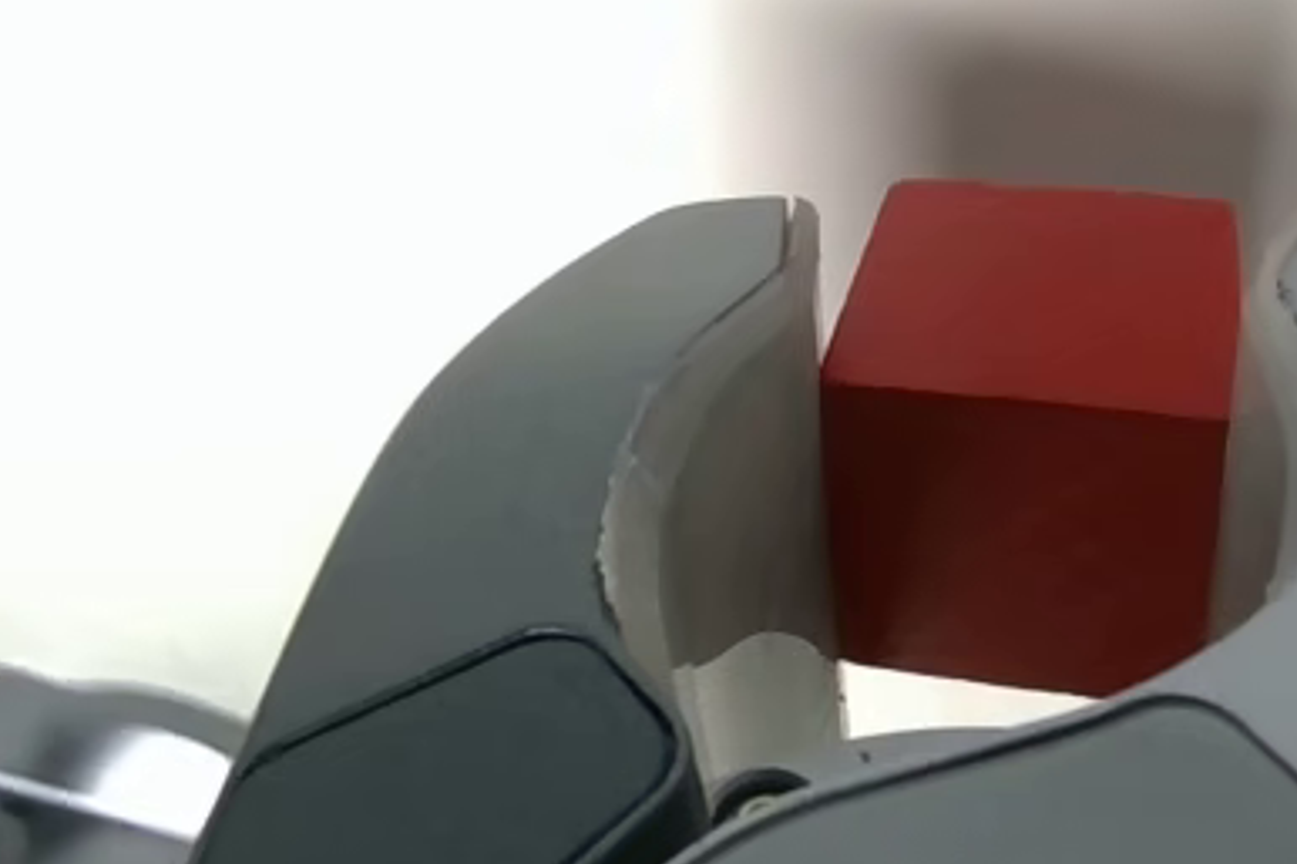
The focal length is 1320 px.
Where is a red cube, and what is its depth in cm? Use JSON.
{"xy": [1029, 425], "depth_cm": 11.7}
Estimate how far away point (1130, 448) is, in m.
0.116
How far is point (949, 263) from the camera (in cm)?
13.6
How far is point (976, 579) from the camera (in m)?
0.127
